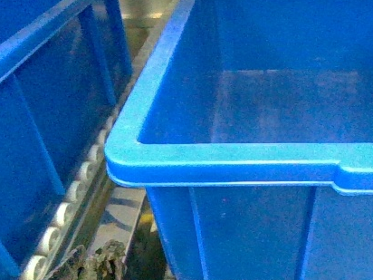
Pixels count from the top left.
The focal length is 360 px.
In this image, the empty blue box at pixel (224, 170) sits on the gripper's left.
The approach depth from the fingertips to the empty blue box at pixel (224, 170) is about 3 in.
